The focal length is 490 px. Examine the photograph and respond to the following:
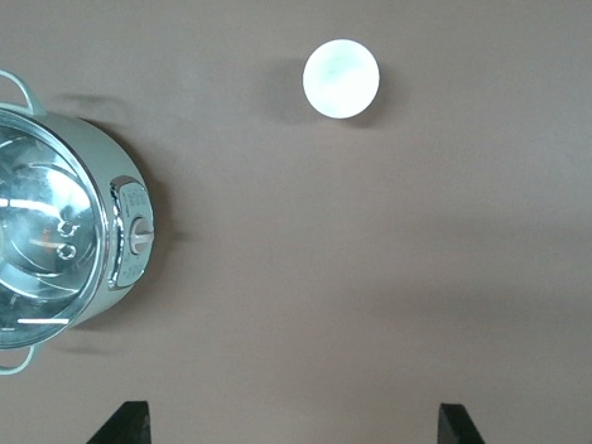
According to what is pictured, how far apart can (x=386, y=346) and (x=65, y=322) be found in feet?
1.22

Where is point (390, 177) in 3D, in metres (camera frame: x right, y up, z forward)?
(0.115, 0.054, 0.590)

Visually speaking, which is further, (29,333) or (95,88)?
(95,88)

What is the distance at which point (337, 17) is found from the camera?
1.890ft

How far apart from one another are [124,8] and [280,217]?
12.03 inches

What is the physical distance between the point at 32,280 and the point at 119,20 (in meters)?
0.32

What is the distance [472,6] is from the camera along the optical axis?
562 millimetres

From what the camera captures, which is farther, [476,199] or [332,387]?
[332,387]

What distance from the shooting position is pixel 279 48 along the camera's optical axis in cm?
58.5

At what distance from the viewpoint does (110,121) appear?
2.001 ft

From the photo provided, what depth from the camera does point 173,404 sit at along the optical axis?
0.64 m

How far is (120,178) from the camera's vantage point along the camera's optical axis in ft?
1.74

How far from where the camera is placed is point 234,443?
64.2 cm

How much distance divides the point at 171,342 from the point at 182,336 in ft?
0.06

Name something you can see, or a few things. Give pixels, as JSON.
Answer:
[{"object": "glass lid", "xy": [24, 240]}]

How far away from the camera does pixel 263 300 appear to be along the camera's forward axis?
2.027 feet

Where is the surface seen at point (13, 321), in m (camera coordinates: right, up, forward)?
(-0.299, -0.105, 0.528)
